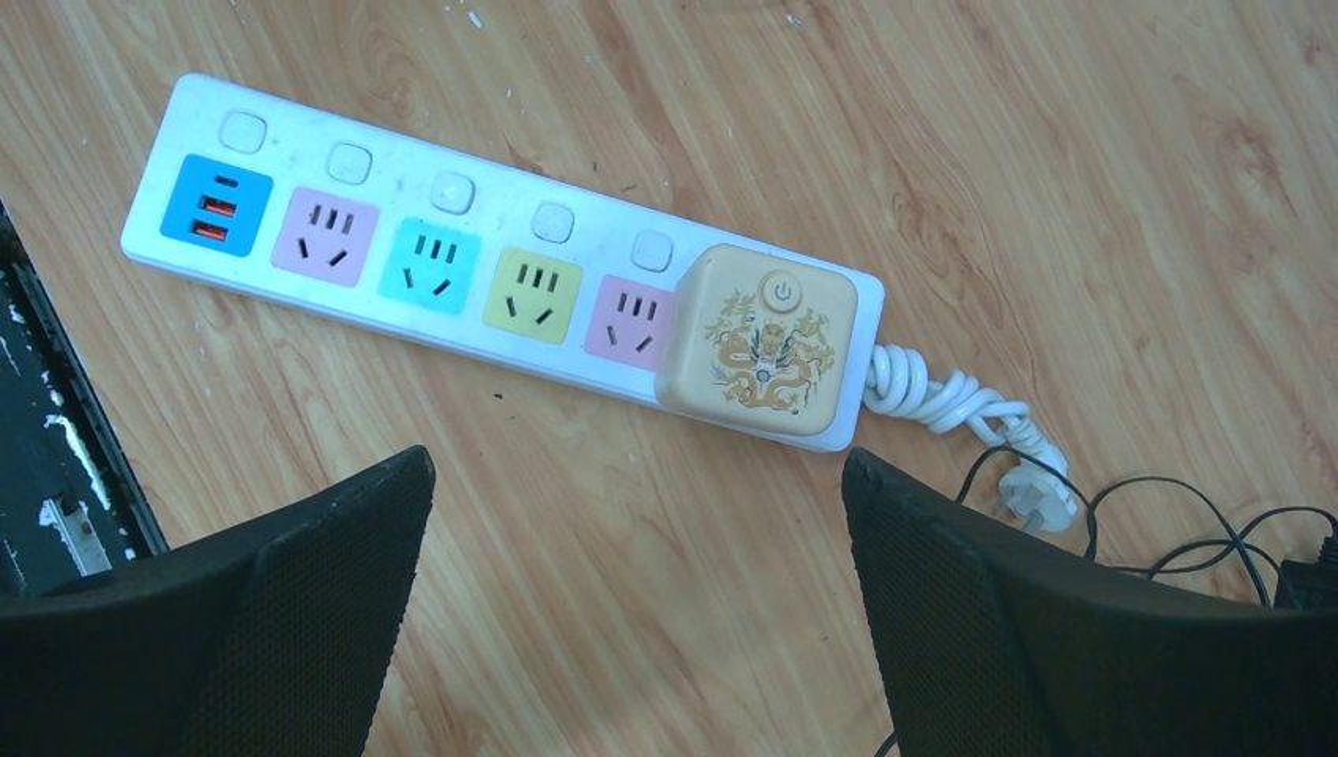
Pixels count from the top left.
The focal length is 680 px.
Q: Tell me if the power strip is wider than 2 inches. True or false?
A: True
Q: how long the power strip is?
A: 11.8 inches
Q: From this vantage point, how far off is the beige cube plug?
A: 8.8 inches
